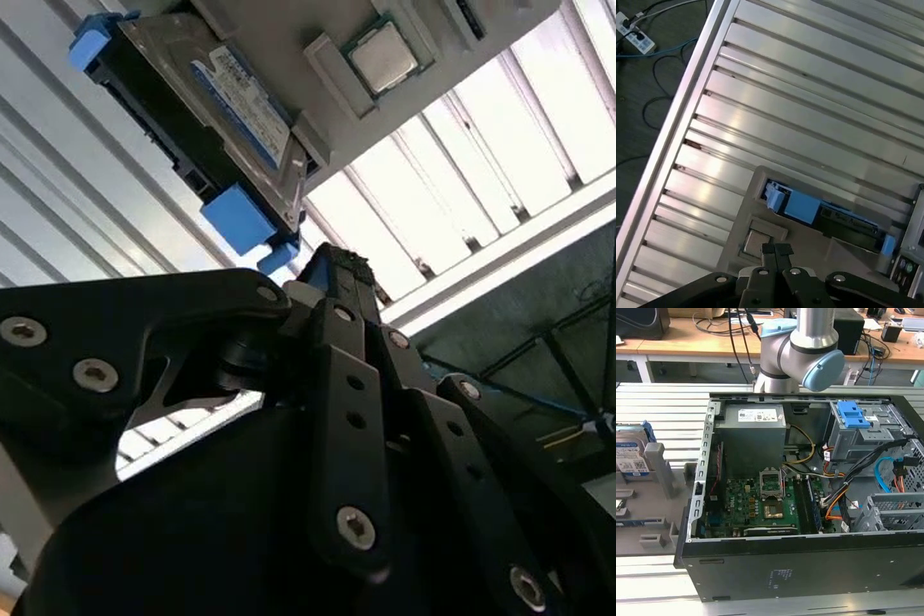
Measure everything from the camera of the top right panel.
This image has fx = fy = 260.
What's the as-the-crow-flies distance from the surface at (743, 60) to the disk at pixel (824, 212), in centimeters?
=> 26.7 cm
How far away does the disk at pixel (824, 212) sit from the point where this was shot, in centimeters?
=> 22.5 cm
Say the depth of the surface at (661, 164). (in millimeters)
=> 376 mm
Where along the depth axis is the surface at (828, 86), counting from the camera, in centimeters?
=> 39.8 cm
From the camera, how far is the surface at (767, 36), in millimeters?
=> 393 mm
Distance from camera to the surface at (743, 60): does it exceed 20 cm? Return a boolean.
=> true
